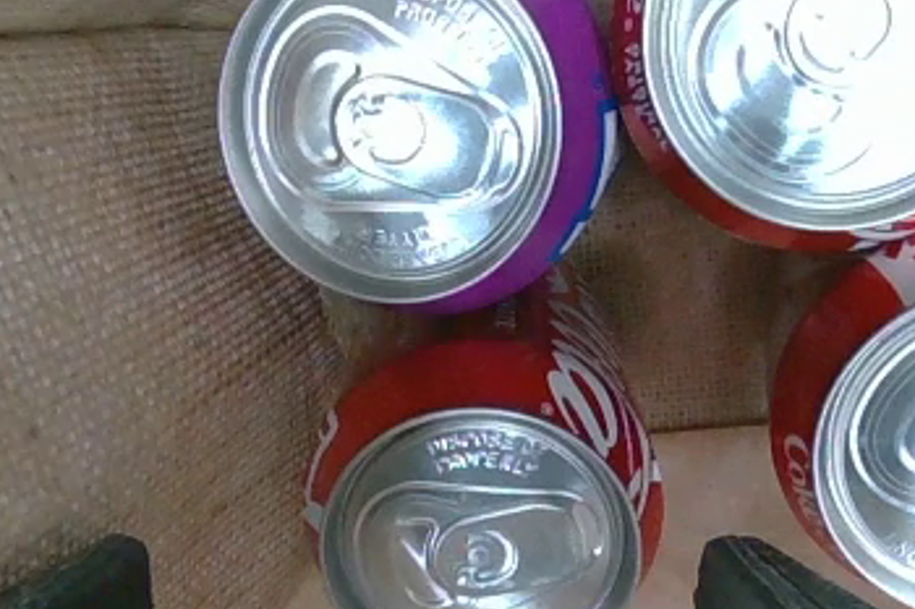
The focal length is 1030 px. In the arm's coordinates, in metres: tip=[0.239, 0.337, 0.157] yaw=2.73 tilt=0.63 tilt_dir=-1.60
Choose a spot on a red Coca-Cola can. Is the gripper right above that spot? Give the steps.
Red Coca-Cola can: pixel (482, 492)
Spot straight below the gripper: (447, 522)
Offset right in the image ≈ 0.006 m
Offset up in the image ≈ 0.005 m
Image right, in the arm's axes = (cos(yaw), sin(yaw)) = (cos(2.73), sin(2.73)) = (-0.916, 0.400)
Image up, in the arm's axes = (-sin(yaw), cos(yaw)) = (-0.400, -0.916)
Move = offset right · image right + offset up · image up = 0.006 · (-0.916, 0.400) + 0.005 · (-0.400, -0.916) = (-0.007, -0.002) m
New position = tip + move = (0.239, 0.337) + (-0.007, -0.002) = (0.232, 0.335) m
Length of the move = √((-0.007)² + (-0.002)²) = 0.007 m
Lined up (within 0.02 m)? 0.007 < 0.02, so yes
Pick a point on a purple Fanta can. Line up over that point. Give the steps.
Purple Fanta can: pixel (416, 113)
Spot straight below the gripper: (447, 522)
Offset right in the image ≈ -0.007 m
Offset up in the image ≈ 0.061 m
Image right, in the arm's axes = (cos(yaw), sin(yaw)) = (cos(2.73), sin(2.73)) = (-0.916, 0.400)
Image up, in the arm's axes = (-sin(yaw), cos(yaw)) = (-0.400, -0.916)
Move = offset right · image right + offset up · image up = -0.007 · (-0.916, 0.400) + 0.061 · (-0.400, -0.916) = (-0.018, -0.059) m
New position = tip + move = (0.239, 0.337) + (-0.018, -0.059) = (0.221, 0.278) m
Length of the move = √((-0.018)² + (-0.059)²) = 0.062 m
Lined up to begin with (within 0.02 m)? 0.062 ≥ 0.02, so no
